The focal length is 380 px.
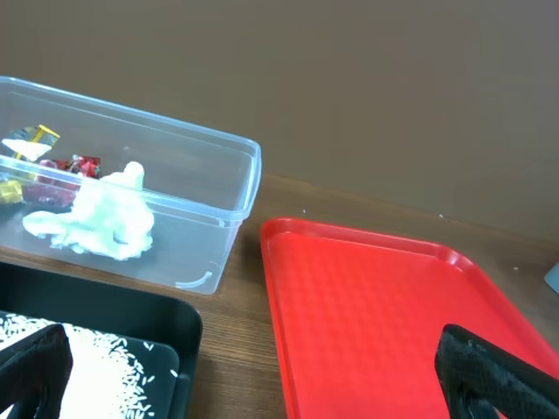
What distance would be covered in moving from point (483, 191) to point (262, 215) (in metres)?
0.401

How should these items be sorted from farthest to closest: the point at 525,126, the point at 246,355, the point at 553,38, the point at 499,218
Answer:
the point at 499,218 → the point at 525,126 → the point at 553,38 → the point at 246,355

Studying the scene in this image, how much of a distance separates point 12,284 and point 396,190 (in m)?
0.560

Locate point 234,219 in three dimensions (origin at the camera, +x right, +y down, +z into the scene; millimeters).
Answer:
(-36, 8, 296)

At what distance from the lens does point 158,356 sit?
274mm

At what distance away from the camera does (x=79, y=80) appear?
546 mm

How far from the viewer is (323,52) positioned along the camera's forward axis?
0.541m

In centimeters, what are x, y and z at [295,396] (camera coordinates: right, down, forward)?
(1.1, 13.8, 27.9)

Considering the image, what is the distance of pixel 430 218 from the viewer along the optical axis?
65.3 cm

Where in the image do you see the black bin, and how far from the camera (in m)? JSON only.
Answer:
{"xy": [164, 314], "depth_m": 0.273}

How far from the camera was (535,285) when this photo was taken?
1.795 ft

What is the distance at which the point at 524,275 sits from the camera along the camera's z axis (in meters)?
0.566

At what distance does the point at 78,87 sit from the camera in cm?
55.1

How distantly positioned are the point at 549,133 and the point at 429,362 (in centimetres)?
46.2

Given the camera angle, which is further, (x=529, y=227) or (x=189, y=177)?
(x=529, y=227)

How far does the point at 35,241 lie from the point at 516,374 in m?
0.360

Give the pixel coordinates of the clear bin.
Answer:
(223, 221)

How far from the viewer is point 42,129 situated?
16.31 inches

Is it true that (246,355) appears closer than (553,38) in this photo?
Yes
